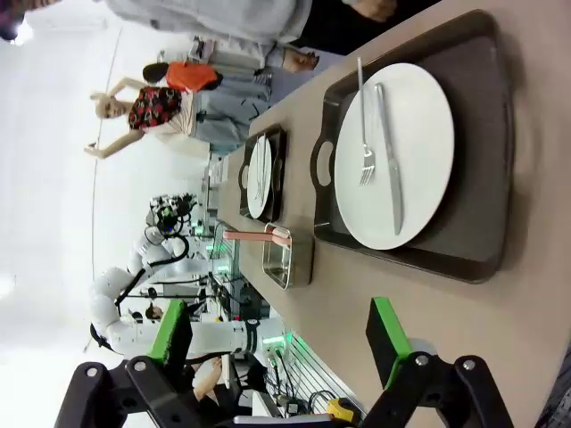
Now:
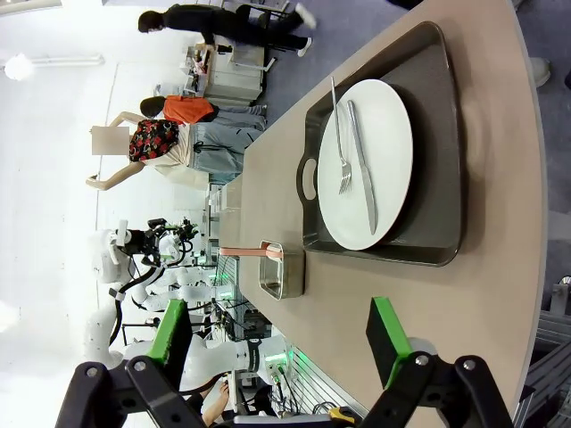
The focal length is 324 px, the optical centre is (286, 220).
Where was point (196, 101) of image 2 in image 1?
[200, 68]
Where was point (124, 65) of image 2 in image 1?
[128, 30]
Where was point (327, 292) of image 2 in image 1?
[338, 286]
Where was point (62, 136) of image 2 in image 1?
[62, 102]
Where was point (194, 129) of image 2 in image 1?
[198, 98]
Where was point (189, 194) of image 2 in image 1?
[189, 163]
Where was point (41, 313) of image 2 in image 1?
[36, 280]
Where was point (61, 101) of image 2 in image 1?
[61, 66]
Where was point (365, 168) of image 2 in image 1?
[393, 161]
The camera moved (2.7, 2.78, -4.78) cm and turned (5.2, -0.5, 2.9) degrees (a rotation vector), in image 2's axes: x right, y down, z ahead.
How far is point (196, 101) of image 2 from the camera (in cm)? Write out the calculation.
Same point in image 1: (200, 68)
Lens distortion: too large to triangulate
Estimated depth: about 400.1 cm
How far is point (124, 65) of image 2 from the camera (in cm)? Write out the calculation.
Same point in image 1: (128, 30)
Lens distortion: too large to triangulate
Estimated depth: about 458.8 cm
